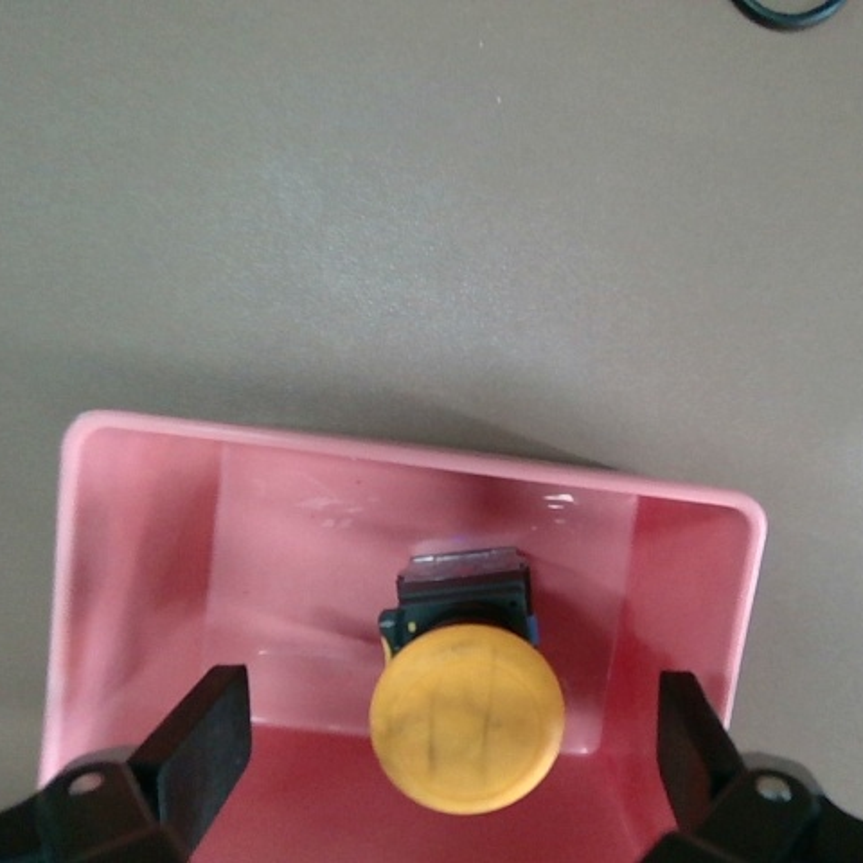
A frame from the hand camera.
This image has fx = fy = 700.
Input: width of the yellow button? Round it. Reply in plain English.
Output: Approximately 4 centimeters.
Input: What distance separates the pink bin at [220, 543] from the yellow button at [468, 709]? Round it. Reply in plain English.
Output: That's roughly 11 centimeters.
